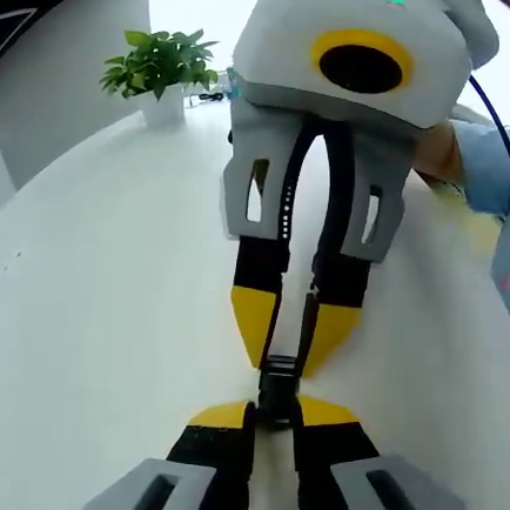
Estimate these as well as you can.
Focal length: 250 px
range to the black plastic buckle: 12.1 centimeters
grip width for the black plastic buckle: 1.8 centimeters
